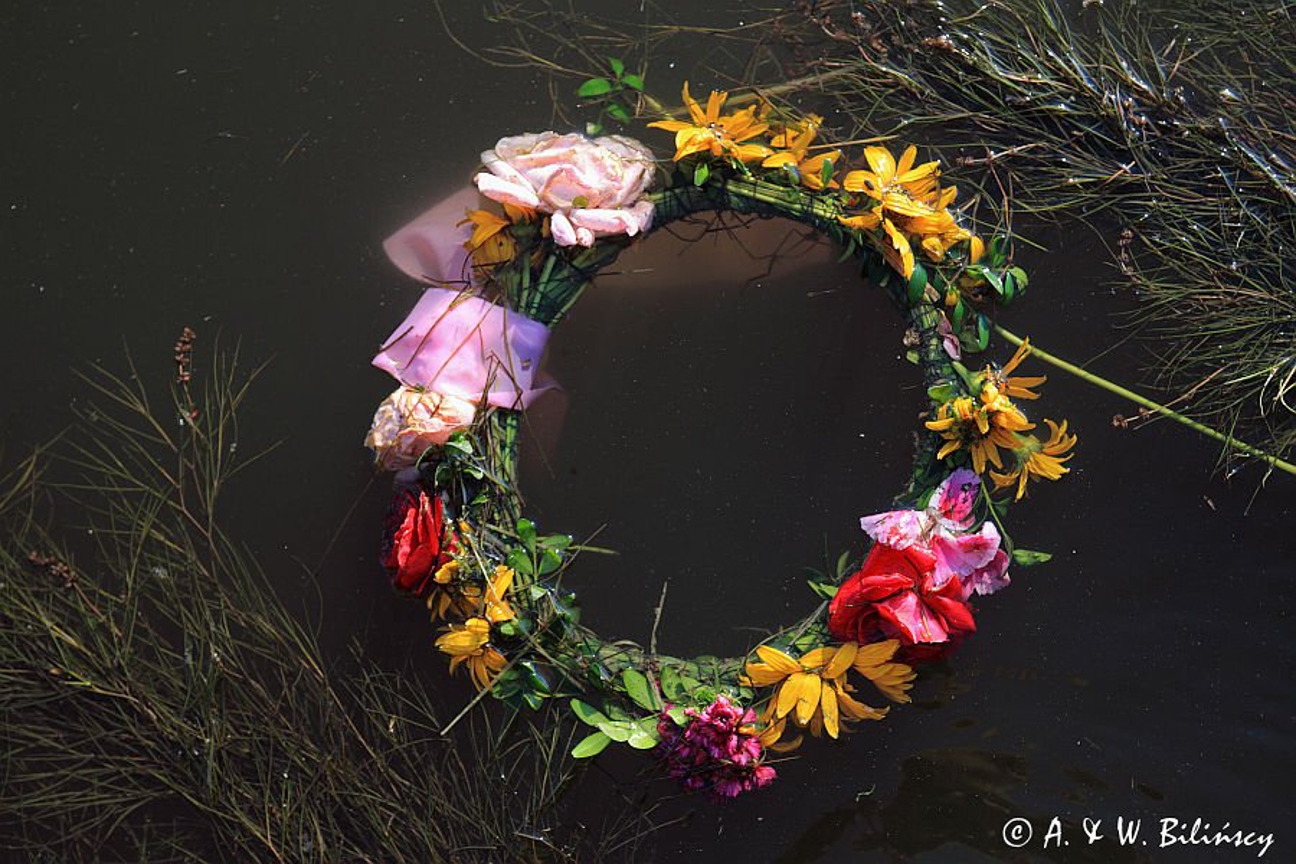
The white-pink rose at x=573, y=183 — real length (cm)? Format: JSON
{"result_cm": 8.5}
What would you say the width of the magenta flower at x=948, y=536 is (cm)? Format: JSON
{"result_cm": 7.8}
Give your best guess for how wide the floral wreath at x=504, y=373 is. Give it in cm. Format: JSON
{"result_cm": 33.6}
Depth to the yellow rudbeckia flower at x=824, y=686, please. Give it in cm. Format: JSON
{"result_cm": 100.3}
